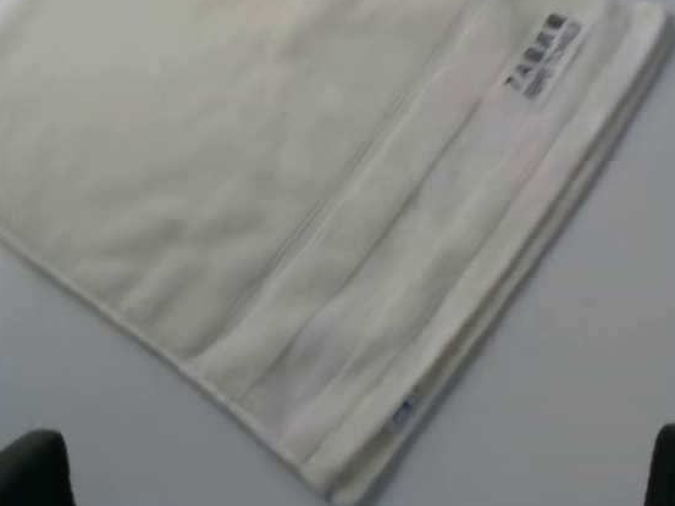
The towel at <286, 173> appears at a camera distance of 16.9 inches.
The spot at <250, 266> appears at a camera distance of 16.3 inches.
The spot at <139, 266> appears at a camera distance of 16.6 inches.
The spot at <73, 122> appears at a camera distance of 18.0 inches.
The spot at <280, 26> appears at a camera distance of 18.1 inches.
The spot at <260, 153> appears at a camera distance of 17.1 inches.
